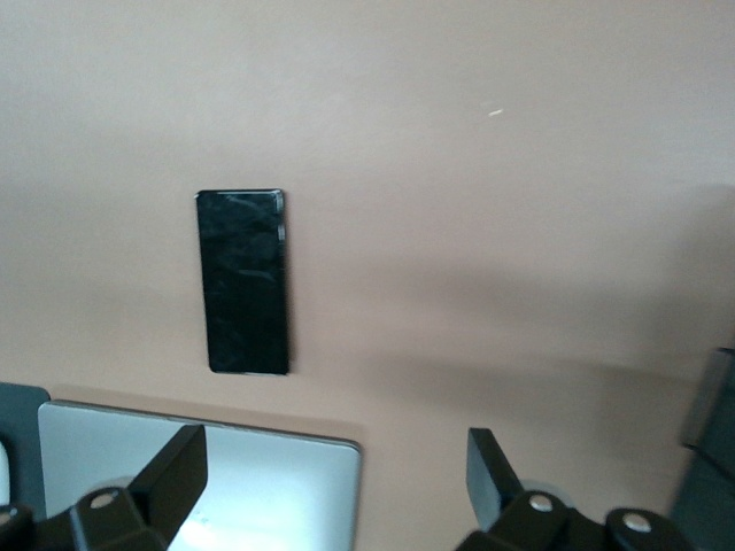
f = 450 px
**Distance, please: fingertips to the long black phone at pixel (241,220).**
roughly 0.248 m

